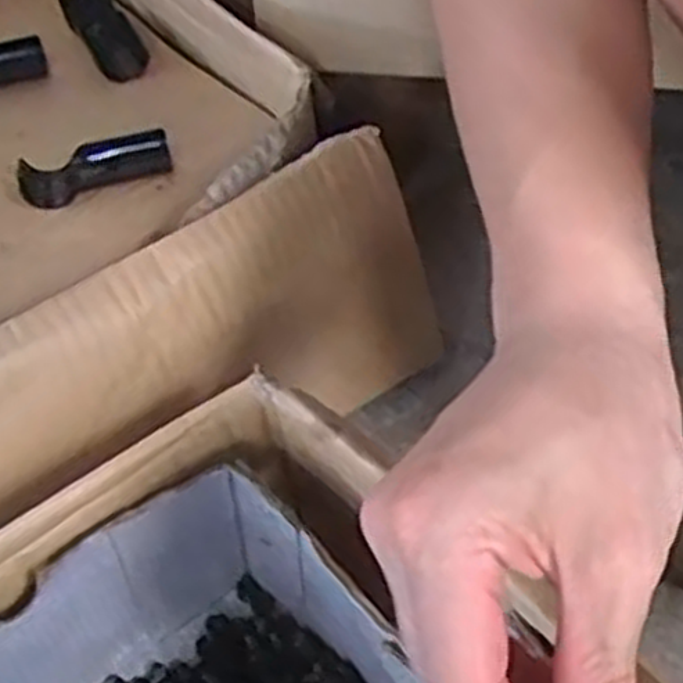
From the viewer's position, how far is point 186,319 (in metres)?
0.48

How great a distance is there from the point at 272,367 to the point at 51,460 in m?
0.11

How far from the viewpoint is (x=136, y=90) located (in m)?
0.64

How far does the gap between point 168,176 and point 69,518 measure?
23.9 cm

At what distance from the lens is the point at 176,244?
1.565 feet

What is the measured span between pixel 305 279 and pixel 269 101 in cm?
13.6

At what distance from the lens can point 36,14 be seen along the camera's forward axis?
2.256ft

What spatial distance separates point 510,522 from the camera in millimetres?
256

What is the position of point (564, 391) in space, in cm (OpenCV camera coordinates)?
(5.8, 1.3, 27.1)

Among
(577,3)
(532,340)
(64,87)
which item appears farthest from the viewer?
(64,87)

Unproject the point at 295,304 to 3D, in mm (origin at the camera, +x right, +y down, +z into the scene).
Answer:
(-22, -18, 517)

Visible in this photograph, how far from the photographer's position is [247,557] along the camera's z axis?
1.580 ft

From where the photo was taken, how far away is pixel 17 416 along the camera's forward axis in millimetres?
452

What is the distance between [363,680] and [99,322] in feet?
0.64

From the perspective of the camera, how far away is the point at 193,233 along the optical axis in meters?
0.48

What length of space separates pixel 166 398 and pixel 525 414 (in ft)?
0.84

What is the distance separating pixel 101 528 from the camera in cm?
40.0

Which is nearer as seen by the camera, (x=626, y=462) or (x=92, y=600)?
(x=626, y=462)

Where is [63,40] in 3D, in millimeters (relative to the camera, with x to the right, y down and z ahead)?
(-176, -190, 673)

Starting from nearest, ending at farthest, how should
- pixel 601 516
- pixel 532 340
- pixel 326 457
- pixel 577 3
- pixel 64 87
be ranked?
1. pixel 601 516
2. pixel 532 340
3. pixel 577 3
4. pixel 326 457
5. pixel 64 87

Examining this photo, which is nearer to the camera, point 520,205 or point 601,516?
point 601,516

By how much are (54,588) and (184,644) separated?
0.333ft
